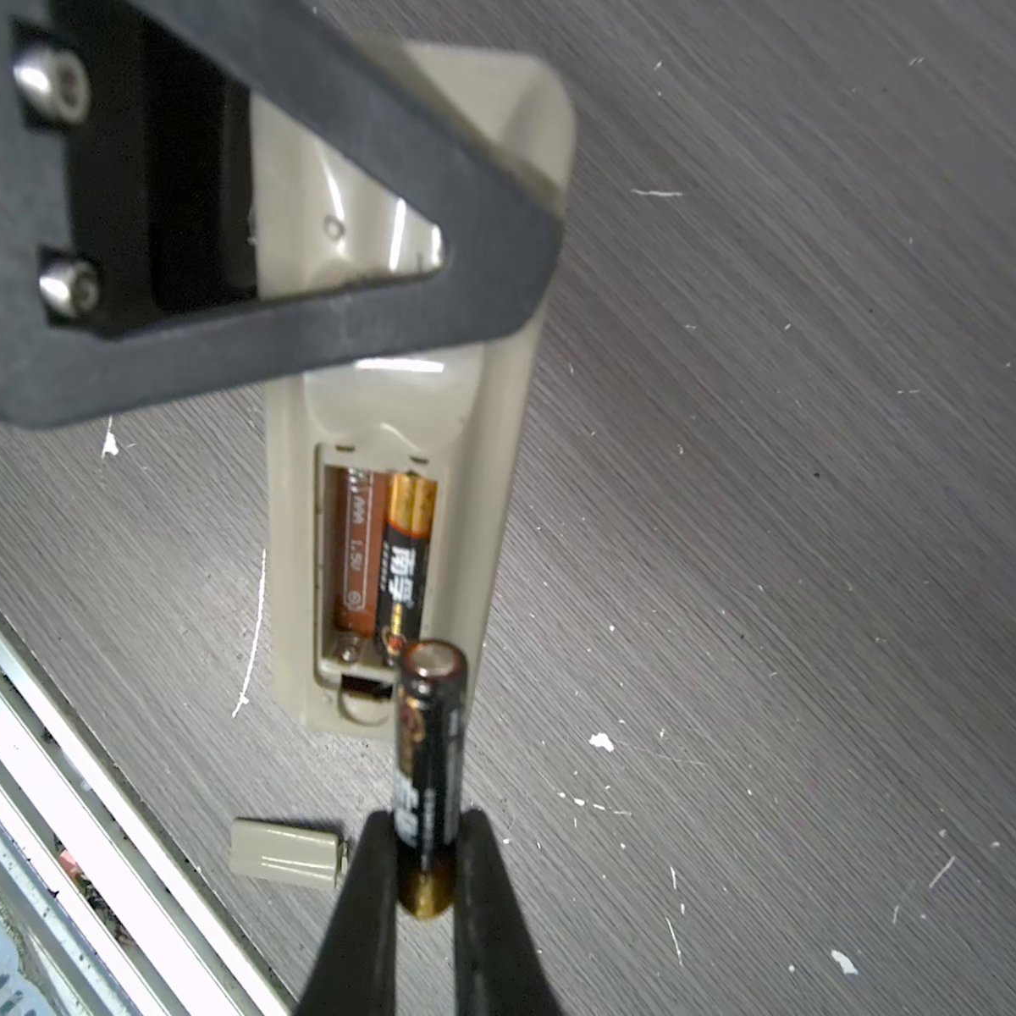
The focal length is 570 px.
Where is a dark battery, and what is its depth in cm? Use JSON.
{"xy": [430, 696], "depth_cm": 7.8}
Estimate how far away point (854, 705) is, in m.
0.255
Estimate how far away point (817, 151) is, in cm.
26.0
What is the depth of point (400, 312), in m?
0.081
